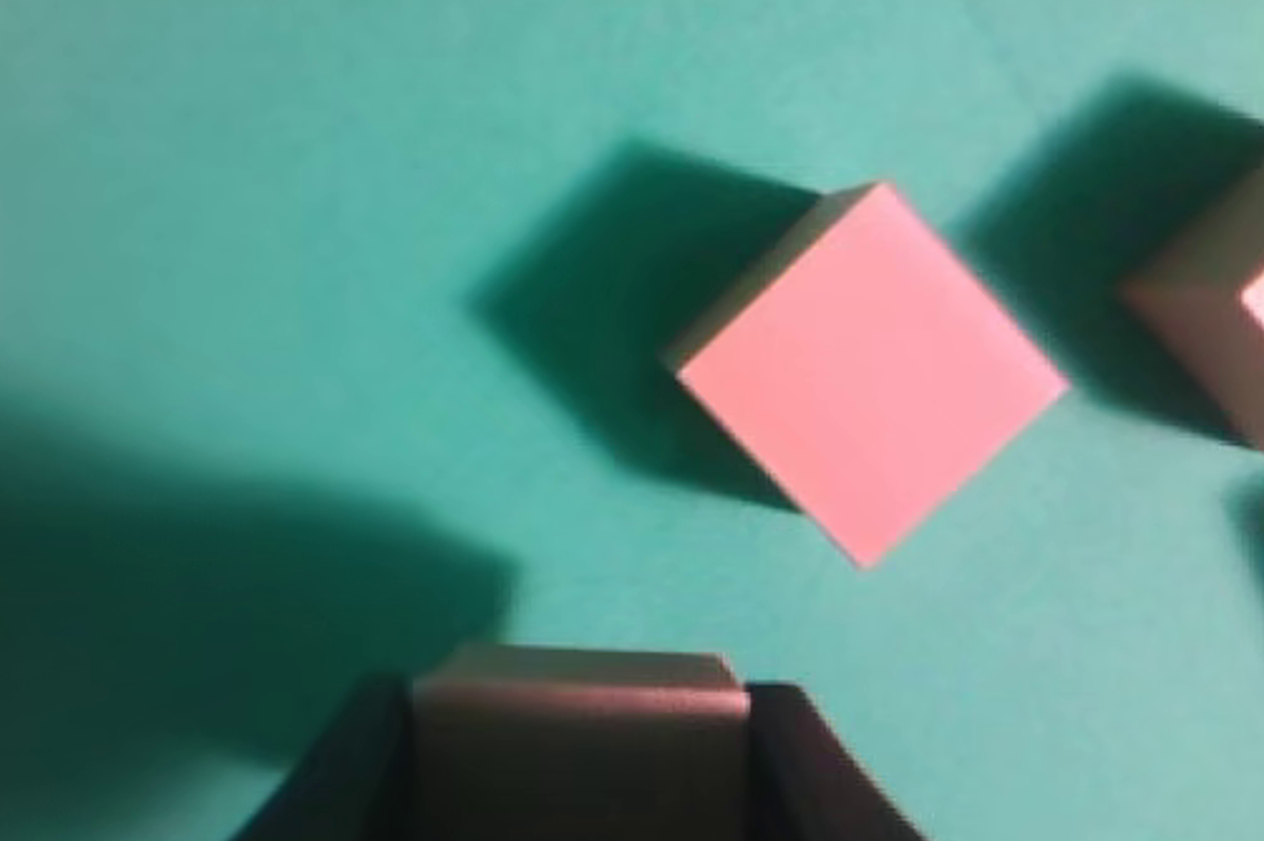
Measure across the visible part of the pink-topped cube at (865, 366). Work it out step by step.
Actual span ≈ 3.0 cm
Edges: (761, 464), (967, 272)
Apparent span = sqrt((967 - 761)^2 + (464 - 272)^2) = 282 px
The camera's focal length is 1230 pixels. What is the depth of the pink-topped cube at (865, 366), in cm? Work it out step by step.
Distance = focal length * actual span / apparent span = 1230 * 3.0 / 282 = 13.1 cm
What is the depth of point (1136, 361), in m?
0.164
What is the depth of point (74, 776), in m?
0.167
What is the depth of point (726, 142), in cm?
16.1
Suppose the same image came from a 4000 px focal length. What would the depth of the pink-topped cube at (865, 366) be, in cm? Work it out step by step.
Distance = focal length * actual span / apparent span = 4000 * 3.0 / 282 = 42.6 cm
